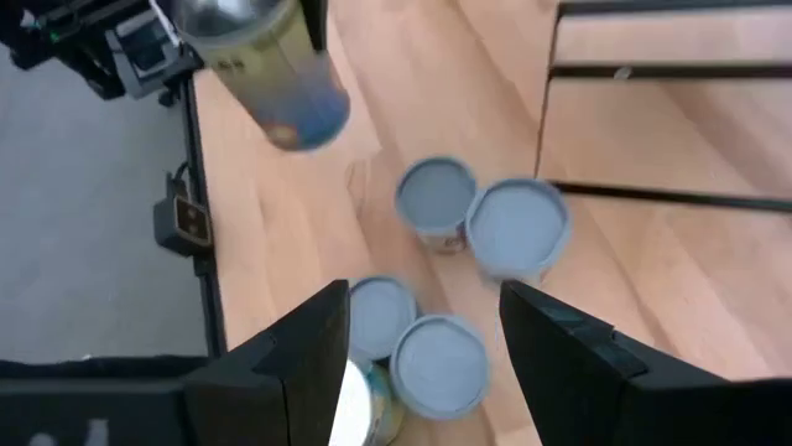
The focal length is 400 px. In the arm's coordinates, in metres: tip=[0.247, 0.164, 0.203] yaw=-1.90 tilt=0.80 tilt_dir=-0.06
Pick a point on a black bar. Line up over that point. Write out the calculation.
Black bar: at (681, 197)
Going straight down, the gripper lands at: (479, 355)
Offset right in the picture ~ 0.163 m
Offset up in the picture ~ 0.121 m
Picture right, in the arm's axes = (cos(yaw), sin(yaw)) = (cos(-1.90), sin(-1.90)) = (-0.323, -0.946)
Picture up, in the arm's axes = (-sin(yaw), cos(yaw)) = (0.946, -0.323)
Move = offset right * picture right + offset up * picture up = 0.163 * (-0.323, -0.946) + 0.121 * (0.946, -0.323) = (0.062, -0.193) m
Target = tip + move = (0.247, 0.164) + (0.062, -0.193) = (0.309, -0.029) m
Distance to move = sqrt(0.062**2 + (-0.193)**2) = 0.203 m
Already lined up (within 0.02 m)? 0.203 >= 0.02, so no
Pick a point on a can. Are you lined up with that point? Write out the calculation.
Can: at (249, 36)
Going straight down, the gripper lands at: (479, 355)
Offset right in the picture ~ -0.087 m
Offset up in the picture ~ 0.135 m
Picture right, in the arm's axes = (cos(yaw), sin(yaw)) = (cos(-1.90), sin(-1.90)) = (-0.323, -0.946)
Picture up, in the arm's axes = (-sin(yaw), cos(yaw)) = (0.946, -0.323)
Move = offset right * picture right + offset up * picture up = -0.087 * (-0.323, -0.946) + 0.135 * (0.946, -0.323) = (0.156, 0.039) m
Target = tip + move = (0.247, 0.164) + (0.156, 0.039) = (0.403, 0.203) m
Distance to move = sqrt(0.156**2 + 0.039**2) = 0.161 m
Lined up (within 0.02 m)? 0.161 >= 0.02, so no
